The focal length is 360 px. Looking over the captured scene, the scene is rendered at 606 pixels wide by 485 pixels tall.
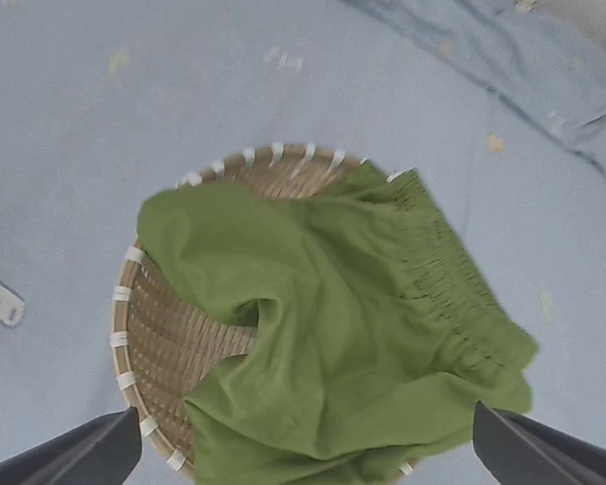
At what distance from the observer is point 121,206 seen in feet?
1.033

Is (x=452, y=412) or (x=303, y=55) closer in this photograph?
(x=452, y=412)

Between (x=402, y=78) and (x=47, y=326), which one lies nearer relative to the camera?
(x=47, y=326)

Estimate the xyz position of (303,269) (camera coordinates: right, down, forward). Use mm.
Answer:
(0, 15, 210)

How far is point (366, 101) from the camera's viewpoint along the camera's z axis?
446 millimetres

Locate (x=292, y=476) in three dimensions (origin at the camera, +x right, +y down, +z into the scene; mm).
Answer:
(-6, 138, 193)

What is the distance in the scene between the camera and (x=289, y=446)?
0.606 ft

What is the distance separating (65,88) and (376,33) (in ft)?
1.451

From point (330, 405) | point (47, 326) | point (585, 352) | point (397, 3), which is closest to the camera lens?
point (330, 405)

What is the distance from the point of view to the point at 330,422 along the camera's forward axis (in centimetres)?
19.5

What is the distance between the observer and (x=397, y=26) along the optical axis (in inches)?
20.80

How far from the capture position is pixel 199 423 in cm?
18.8

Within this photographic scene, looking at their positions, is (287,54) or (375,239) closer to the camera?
(375,239)

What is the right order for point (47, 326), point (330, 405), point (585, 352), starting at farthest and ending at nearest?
point (585, 352)
point (47, 326)
point (330, 405)

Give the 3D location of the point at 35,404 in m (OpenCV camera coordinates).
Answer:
(-0.214, 0.131, 0.237)

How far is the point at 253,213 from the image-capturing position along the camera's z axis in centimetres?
22.4

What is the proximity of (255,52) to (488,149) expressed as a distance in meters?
0.348

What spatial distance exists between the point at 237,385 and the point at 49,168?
29.1 cm

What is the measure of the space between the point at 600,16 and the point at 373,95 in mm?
1447

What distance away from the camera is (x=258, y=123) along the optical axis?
38.8 cm

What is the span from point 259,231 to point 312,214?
7.5 cm

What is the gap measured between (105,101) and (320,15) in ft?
1.107

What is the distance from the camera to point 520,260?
42.1 cm
